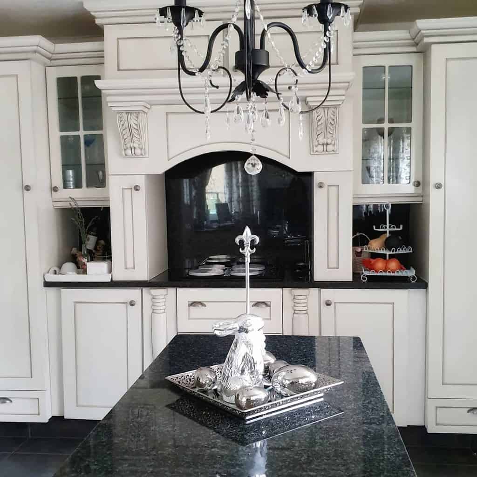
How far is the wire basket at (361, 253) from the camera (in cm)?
303.3
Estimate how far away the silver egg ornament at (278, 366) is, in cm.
148.3
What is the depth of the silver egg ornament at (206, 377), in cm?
139.3
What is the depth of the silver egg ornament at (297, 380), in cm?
137.0
